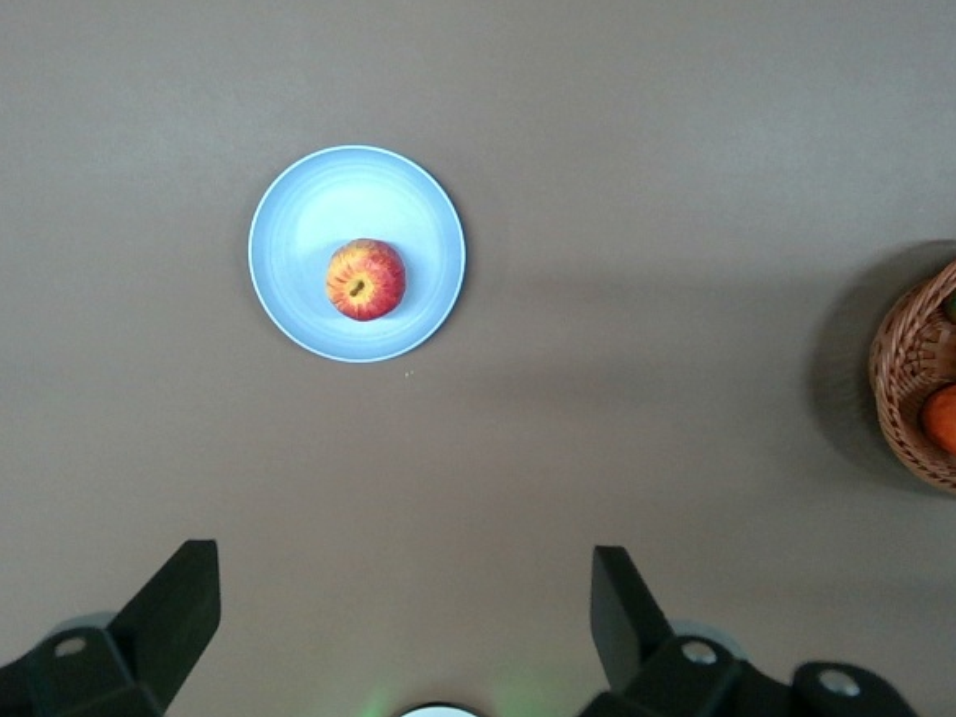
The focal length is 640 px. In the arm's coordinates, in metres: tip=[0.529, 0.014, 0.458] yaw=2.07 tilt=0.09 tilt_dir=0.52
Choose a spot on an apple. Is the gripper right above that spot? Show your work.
Apple: pixel (363, 278)
Spot straight below the gripper: (434, 327)
Error right in the picture ≈ -0.059 m
Error up in the picture ≈ 0.050 m
Picture right, in the arm's axes = (cos(yaw), sin(yaw)) = (cos(2.07), sin(2.07)) = (-0.479, 0.878)
Picture up, in the arm's axes = (-sin(yaw), cos(yaw)) = (-0.878, -0.479)
Move = error right * picture right + error up * picture up = -0.059 * (-0.479, 0.878) + 0.050 * (-0.878, -0.479) = (-0.016, -0.076) m
Goal = tip + move = (0.529, 0.014) + (-0.016, -0.076) = (0.513, -0.062) m
Distance to move = sqrt((-0.016)^2 + (-0.076)^2) = 0.078 m
Lined up (within 0.02 m)? 0.078 >= 0.02, so no
